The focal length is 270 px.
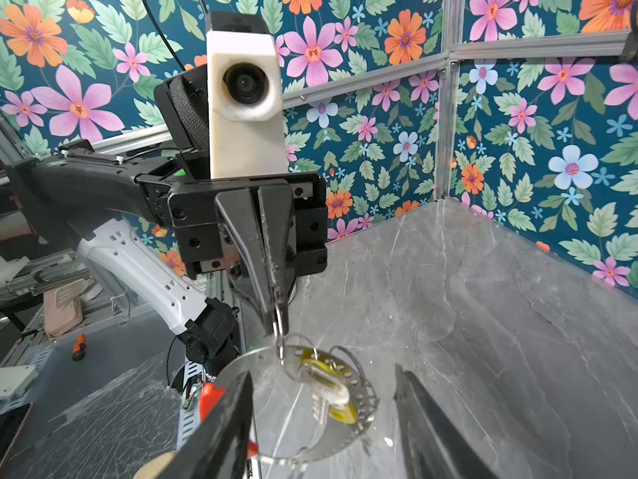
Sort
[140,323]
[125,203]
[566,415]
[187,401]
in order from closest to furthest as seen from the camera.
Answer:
[125,203], [566,415], [187,401], [140,323]

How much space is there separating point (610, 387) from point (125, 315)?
99.0 centimetres

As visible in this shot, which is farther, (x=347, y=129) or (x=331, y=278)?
(x=347, y=129)

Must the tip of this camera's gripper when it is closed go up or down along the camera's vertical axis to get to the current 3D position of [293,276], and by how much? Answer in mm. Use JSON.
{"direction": "up", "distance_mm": 24}

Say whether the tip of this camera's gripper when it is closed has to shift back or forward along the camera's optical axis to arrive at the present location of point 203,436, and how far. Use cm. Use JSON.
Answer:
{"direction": "back", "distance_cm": 2.8}

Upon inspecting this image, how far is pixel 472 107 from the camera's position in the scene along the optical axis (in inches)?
28.78

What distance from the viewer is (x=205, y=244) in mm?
181

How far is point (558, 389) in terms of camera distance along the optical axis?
0.41m

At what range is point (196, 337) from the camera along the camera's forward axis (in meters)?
0.46

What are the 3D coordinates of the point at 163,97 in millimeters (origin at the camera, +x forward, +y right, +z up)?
(215, -125, 107)

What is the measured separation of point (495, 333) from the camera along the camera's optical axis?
49.6 cm

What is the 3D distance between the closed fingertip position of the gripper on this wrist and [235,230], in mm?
81

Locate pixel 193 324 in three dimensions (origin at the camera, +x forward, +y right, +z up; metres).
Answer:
(0.452, -0.207, -0.132)

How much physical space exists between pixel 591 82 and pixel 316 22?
56.2 cm

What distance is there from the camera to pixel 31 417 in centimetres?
54.5

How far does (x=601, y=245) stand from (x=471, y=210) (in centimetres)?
30.5

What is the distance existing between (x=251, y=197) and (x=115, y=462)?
21.54 inches

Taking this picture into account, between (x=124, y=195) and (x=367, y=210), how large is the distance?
72.6 cm

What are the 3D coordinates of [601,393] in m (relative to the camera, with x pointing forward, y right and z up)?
(0.393, 0.416, -0.213)

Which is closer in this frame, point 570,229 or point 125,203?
point 125,203

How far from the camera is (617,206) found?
49.9 centimetres

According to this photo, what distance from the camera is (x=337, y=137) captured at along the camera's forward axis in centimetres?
75.4

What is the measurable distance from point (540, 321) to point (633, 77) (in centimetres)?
41.3

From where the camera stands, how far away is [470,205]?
845 millimetres

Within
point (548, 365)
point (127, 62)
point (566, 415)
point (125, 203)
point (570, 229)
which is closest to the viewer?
point (125, 203)

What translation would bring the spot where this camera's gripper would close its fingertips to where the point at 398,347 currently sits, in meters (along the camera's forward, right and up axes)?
(0.416, 0.151, -0.143)

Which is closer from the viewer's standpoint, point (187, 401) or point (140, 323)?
point (187, 401)
